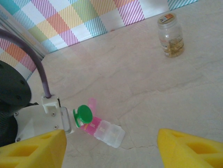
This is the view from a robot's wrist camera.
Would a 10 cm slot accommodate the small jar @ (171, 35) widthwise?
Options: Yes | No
Yes
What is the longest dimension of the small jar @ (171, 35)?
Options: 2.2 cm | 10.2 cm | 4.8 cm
10.2 cm
